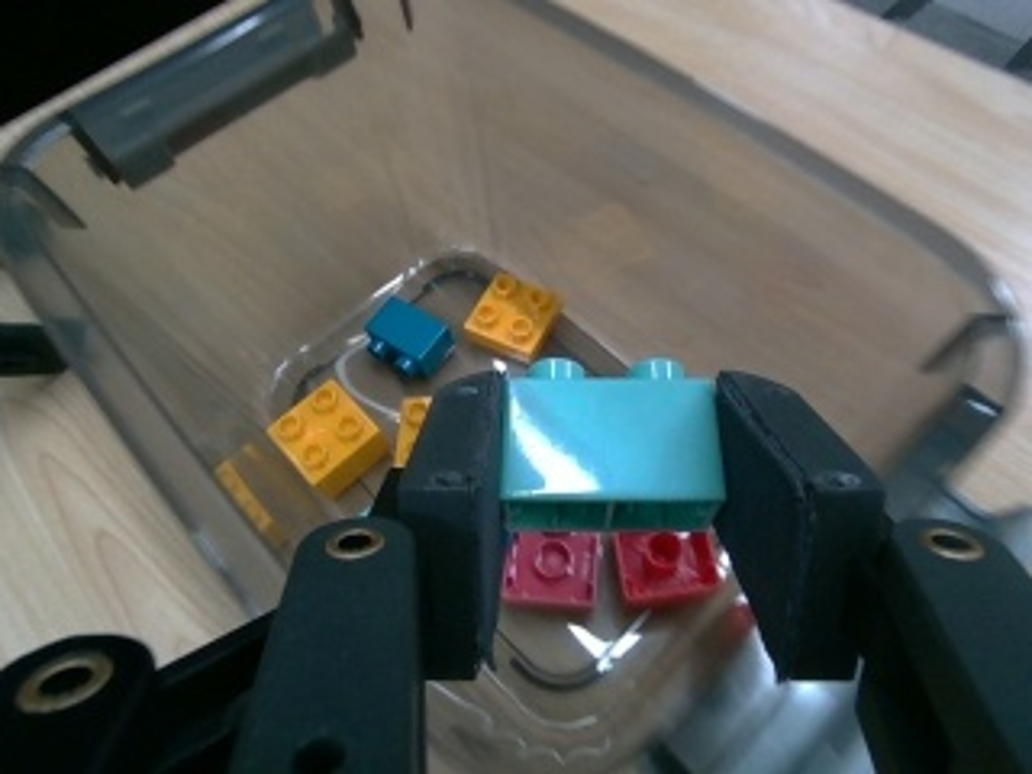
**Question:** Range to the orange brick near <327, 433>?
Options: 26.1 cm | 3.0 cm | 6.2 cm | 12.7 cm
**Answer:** 26.1 cm

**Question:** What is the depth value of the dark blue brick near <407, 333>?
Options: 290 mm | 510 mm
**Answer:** 290 mm

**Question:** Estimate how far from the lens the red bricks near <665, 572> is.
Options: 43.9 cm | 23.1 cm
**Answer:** 23.1 cm

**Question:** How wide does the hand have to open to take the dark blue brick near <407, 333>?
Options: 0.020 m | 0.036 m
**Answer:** 0.036 m

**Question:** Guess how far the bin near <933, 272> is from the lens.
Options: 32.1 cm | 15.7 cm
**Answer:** 15.7 cm

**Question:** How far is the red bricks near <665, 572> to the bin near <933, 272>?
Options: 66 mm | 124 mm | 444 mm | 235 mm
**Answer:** 124 mm

